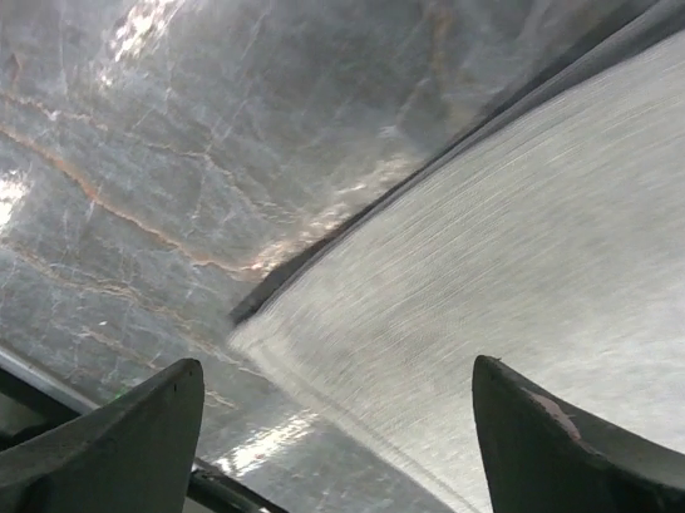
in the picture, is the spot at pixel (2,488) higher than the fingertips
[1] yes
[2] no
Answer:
2
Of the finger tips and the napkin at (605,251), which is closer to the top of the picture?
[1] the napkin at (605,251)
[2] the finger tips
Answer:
1
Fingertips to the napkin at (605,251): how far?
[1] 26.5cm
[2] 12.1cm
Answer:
2
